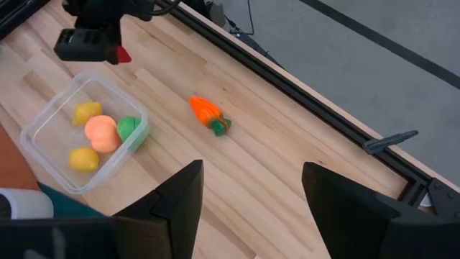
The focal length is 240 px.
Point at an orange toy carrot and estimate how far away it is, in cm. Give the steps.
Pixel: (208, 114)
Opposite edges: (191, 97), (226, 132)
Size in pixels = sqrt((226 - 191)^2 + (132 - 97)^2) = 49 px
Real size: about 9.1 cm
Depth = focal length * real size / size in pixels = 240 * 9.1 / 49 = 44.6 cm
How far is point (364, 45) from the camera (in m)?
1.375
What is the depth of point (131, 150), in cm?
41.6
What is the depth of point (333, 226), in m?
0.084
